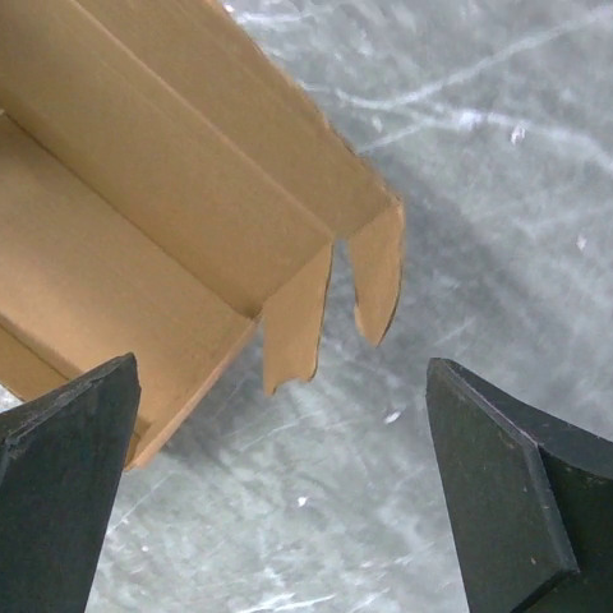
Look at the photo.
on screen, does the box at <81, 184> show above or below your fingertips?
above
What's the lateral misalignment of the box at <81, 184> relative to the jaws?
left 118 mm
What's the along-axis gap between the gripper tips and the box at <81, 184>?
165 mm
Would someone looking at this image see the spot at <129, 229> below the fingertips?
no
